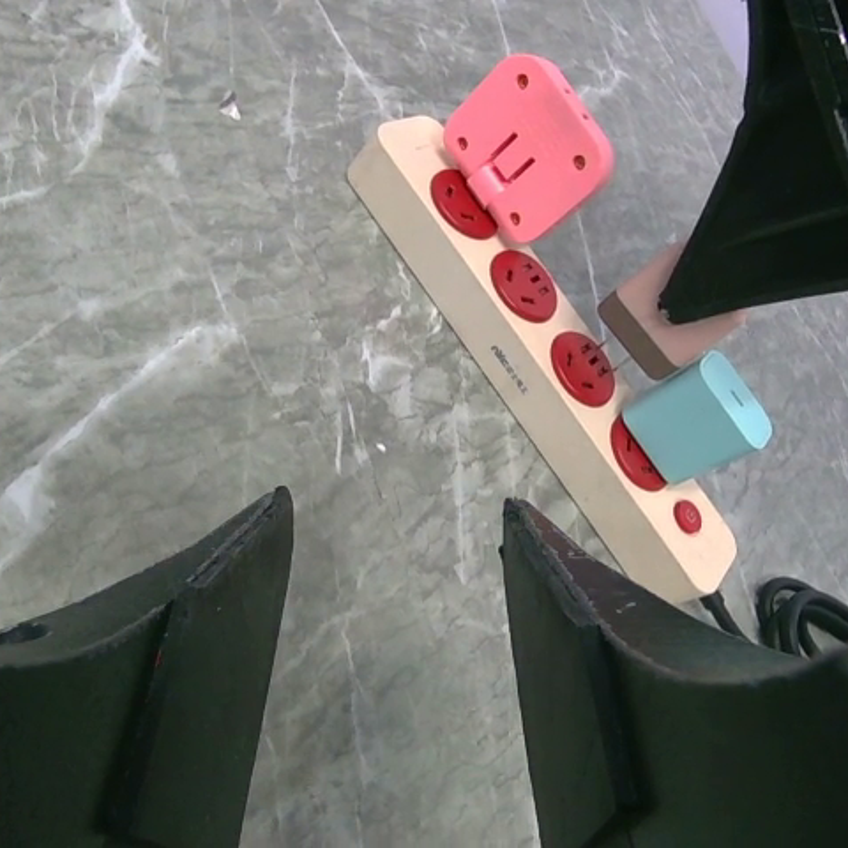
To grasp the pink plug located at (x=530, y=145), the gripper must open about 5.6 cm.
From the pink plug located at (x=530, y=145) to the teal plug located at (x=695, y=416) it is 12.9 cm.
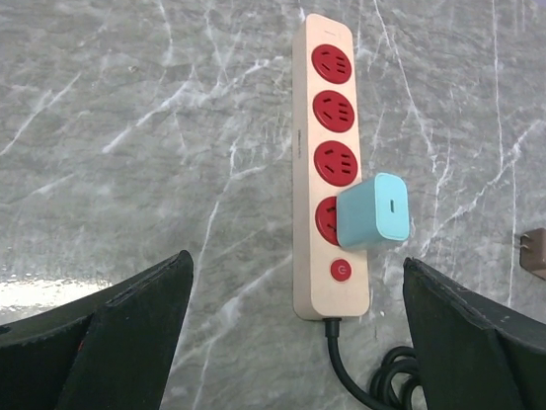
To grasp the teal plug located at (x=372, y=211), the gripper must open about 4.8 cm.
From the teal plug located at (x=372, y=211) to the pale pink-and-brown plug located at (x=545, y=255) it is 24.0 cm.
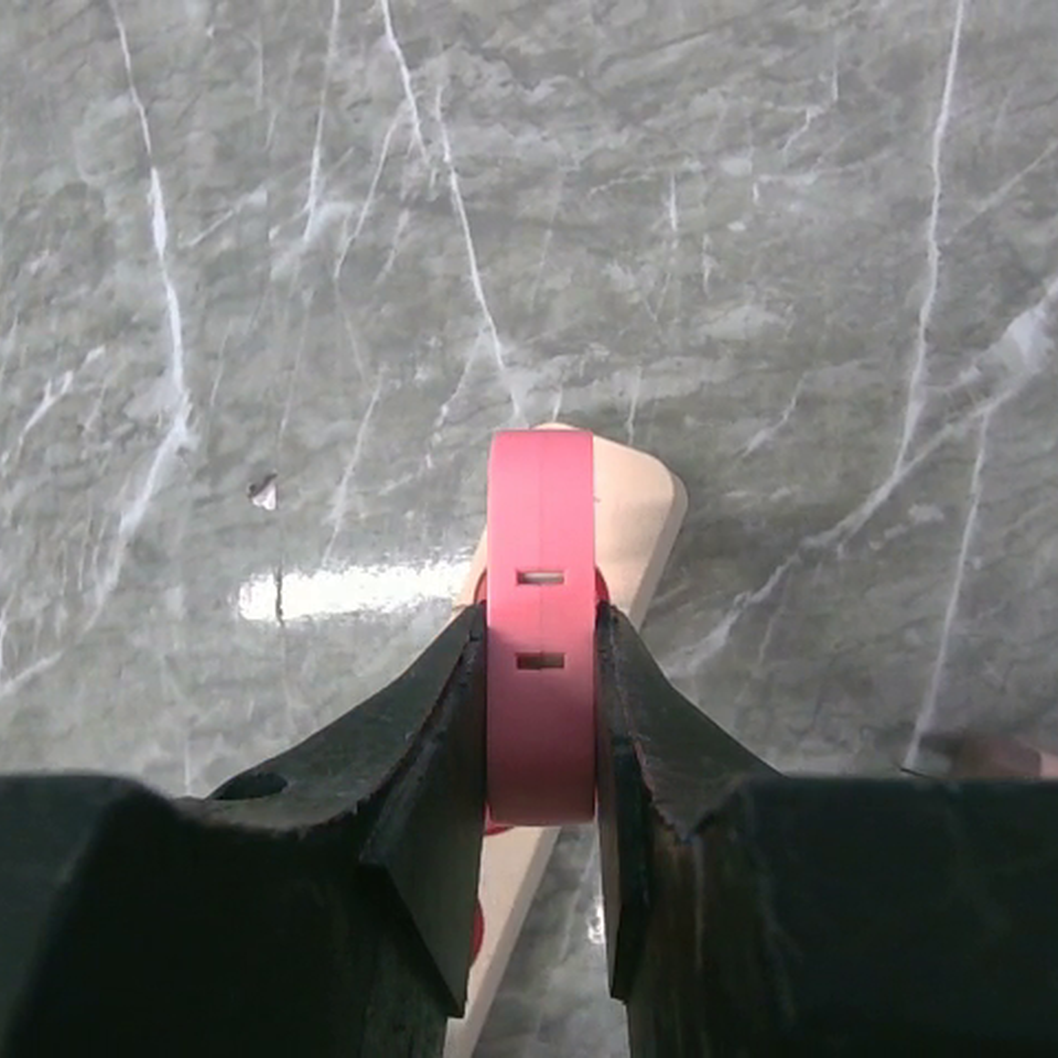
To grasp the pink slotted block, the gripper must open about 1.6 cm.
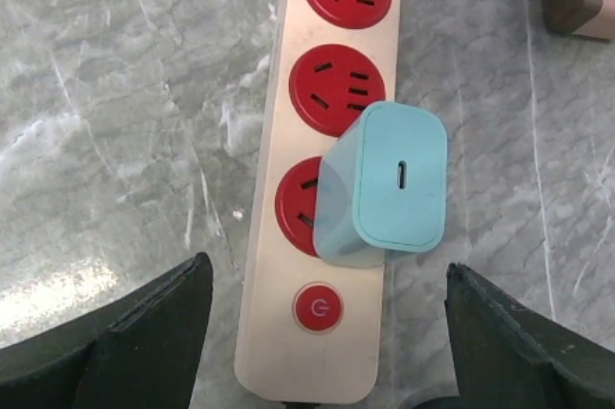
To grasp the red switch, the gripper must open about 1.7 cm.
